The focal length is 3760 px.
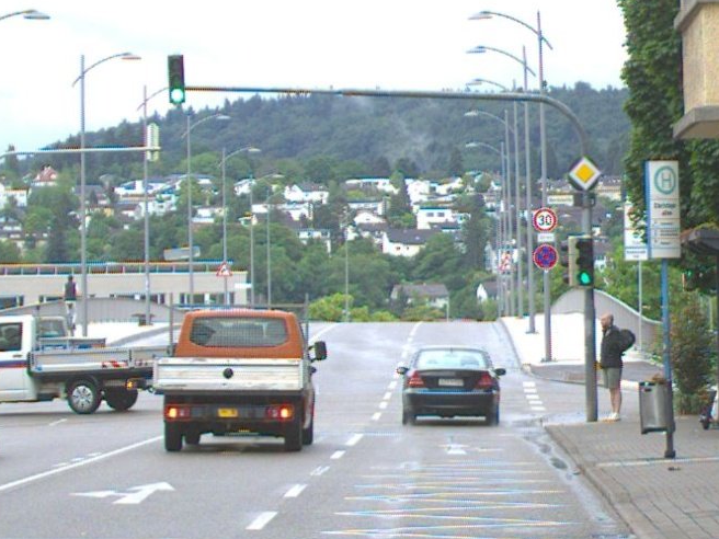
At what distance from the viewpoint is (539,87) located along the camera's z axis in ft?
209

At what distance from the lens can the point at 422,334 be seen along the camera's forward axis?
2543 inches

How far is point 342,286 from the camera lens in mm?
52058

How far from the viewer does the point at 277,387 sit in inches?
2053

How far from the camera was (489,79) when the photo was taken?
63834 mm

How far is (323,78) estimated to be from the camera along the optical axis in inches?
2517

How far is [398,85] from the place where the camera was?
210 feet

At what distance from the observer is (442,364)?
64.4m

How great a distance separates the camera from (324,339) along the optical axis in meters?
52.1
